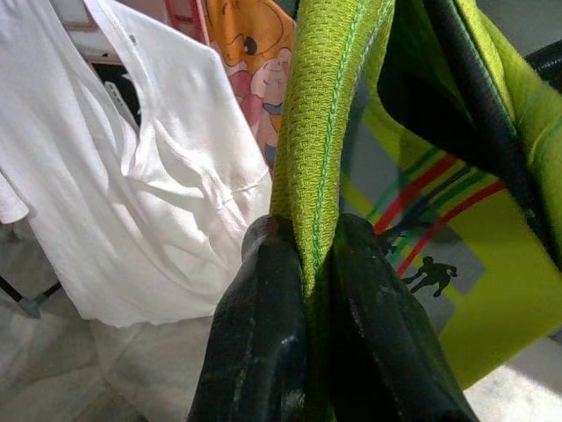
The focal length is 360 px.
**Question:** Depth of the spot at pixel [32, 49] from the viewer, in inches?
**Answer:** Roughly 17.7 in from the viewpoint.

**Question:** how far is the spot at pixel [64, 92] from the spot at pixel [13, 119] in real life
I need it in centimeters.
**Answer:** roughly 8.9 cm

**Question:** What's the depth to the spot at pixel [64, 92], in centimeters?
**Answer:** Around 48.3 cm.

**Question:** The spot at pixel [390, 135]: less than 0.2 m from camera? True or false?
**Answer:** True

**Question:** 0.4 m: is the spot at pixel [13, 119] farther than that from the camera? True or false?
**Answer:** True

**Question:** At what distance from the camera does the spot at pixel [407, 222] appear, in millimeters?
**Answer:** Close to 127 mm.

